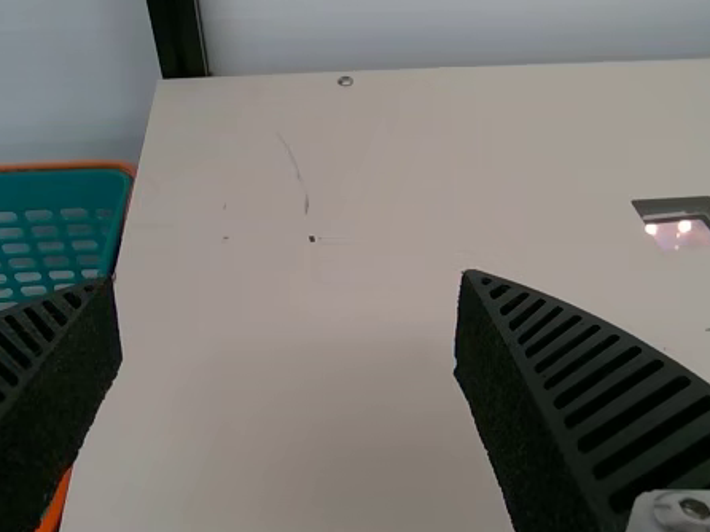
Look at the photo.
> Distance of point (511, 168) relative to point (405, 526) in m?
0.297 m
> Tell me how far it is between point (301, 254) and point (252, 446). Use m.
0.142 m
> How much farther into the scene does point (252, 446) lie than point (643, 472) in m?
0.243 m
> So how far away from us is point (301, 254) in this picture in m?
0.418 m
